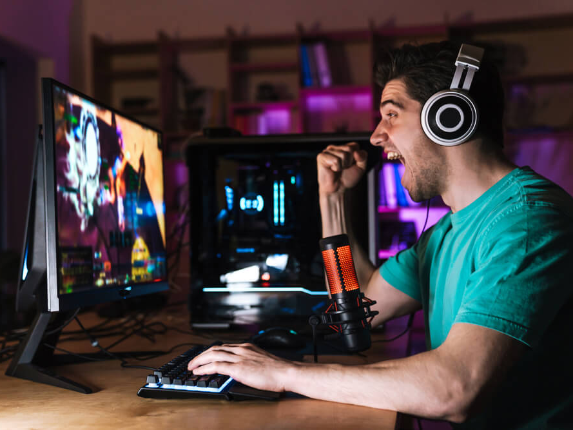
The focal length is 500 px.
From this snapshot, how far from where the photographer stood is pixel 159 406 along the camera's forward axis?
0.72 m

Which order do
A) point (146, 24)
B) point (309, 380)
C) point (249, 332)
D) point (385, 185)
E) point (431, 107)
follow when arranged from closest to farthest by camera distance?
point (309, 380), point (431, 107), point (249, 332), point (385, 185), point (146, 24)

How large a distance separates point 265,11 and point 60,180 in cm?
333

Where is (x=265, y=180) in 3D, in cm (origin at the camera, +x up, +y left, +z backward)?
(9, 5, -128)

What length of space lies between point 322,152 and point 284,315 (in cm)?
42

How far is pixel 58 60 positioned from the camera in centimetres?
387

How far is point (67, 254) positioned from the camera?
0.82m

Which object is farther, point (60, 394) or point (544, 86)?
point (544, 86)

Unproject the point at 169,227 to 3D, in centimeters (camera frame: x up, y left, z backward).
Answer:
(-4, 38, -162)

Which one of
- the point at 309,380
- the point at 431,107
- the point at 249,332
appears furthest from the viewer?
the point at 249,332

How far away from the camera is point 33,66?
3771 mm

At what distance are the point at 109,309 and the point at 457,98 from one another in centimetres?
108

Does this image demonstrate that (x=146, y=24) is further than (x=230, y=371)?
Yes

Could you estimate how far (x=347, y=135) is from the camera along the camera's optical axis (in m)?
1.27

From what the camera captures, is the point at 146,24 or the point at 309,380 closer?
the point at 309,380

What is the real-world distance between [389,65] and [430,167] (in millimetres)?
247

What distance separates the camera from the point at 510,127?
3324mm

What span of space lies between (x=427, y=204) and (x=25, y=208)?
3412 millimetres

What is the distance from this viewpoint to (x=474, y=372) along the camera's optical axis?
635 mm

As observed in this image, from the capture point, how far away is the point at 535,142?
3401 mm

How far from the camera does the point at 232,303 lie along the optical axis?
50.4 inches

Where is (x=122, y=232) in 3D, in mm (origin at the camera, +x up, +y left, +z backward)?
(-35, 333, -1023)

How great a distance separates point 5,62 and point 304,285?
350 cm
